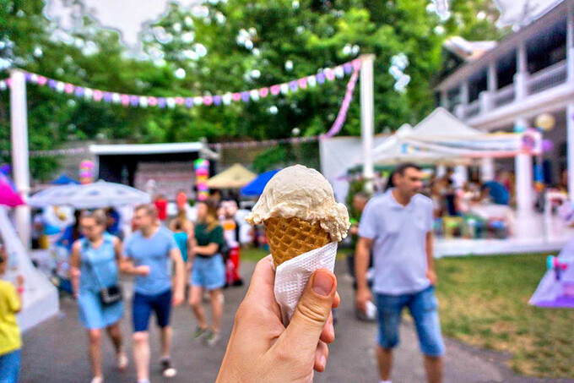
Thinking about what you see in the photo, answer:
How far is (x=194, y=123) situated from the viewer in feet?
61.6

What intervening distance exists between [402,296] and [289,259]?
2200mm

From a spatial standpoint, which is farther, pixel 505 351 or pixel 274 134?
pixel 274 134

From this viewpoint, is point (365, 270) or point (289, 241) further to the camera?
point (365, 270)

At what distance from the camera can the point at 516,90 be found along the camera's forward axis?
15.2m

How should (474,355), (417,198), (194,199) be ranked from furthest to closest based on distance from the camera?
(194,199)
(474,355)
(417,198)

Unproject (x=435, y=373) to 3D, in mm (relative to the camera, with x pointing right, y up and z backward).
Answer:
(1149, -1407, -2957)

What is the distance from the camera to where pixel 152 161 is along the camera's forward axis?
43.9 ft

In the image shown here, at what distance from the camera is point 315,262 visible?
1177 millimetres

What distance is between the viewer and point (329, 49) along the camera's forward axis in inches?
501

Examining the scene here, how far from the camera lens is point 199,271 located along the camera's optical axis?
4801mm

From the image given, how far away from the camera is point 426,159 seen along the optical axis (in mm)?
10133

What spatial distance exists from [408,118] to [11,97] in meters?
13.6

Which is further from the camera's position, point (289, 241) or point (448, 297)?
point (448, 297)

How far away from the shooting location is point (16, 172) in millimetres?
7699

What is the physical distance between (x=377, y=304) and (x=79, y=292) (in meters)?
2.85

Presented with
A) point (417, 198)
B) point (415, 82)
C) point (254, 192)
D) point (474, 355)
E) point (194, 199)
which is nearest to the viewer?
point (417, 198)

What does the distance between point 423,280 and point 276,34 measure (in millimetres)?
11977

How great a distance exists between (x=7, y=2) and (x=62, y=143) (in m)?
14.8

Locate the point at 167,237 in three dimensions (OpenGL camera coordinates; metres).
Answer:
(-1.24, -0.47, -3.97)

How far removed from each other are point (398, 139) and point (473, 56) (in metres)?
13.1

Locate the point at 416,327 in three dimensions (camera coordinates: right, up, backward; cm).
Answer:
(105, -110, -308)

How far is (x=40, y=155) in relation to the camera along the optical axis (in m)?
14.5
